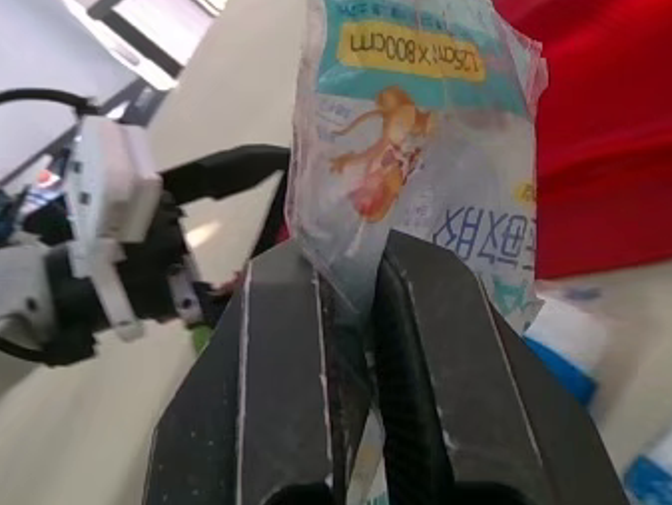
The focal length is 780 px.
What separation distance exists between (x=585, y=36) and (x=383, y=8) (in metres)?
0.250

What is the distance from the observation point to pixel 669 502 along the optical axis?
19.9 centimetres

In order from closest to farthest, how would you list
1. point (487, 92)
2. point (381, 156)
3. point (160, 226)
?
point (381, 156)
point (487, 92)
point (160, 226)

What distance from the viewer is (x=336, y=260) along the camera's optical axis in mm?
85

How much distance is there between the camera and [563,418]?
6.7 cm

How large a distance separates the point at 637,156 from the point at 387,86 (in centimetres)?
20.4

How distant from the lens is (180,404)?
0.218 ft

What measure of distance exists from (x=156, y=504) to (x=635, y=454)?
8.03 inches

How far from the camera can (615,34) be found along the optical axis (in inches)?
12.33

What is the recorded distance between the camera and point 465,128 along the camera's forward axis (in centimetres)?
11.4

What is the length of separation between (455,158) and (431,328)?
45 millimetres

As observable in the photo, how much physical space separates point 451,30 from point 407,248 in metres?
0.043

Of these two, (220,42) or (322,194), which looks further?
(220,42)

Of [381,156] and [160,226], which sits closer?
[381,156]

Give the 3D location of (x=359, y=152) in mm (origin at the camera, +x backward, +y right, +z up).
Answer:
(-90, 3, 12)

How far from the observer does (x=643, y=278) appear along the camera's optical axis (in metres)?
0.261

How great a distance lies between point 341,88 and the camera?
0.301 feet

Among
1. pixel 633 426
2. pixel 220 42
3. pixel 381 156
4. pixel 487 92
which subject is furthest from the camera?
pixel 220 42

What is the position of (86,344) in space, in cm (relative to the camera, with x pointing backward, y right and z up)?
(-34.0, -11.1, -4.1)

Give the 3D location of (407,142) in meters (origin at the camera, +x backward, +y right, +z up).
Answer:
(-0.099, 0.009, 0.014)

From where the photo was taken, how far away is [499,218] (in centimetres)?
12.6

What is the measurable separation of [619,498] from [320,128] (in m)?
0.048

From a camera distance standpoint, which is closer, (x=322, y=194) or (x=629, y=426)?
(x=322, y=194)
